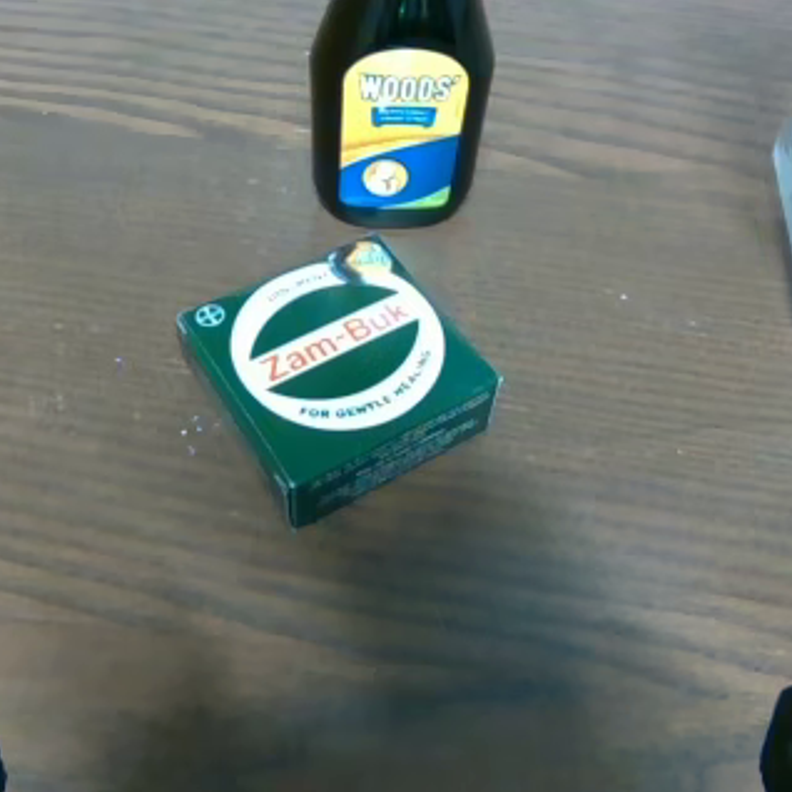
Hey, the place where the bottle at (402, 51) is: how would the green Zam-Buk box at (352, 382) have to move to get there, in the camera's left/right, up/down and forward/back? Measure in millimeters. No need to be exact.
13 right, 91 up, 10 forward

Quick one: the green Zam-Buk box at (352, 382) narrower than 50 mm? Yes or no?
No

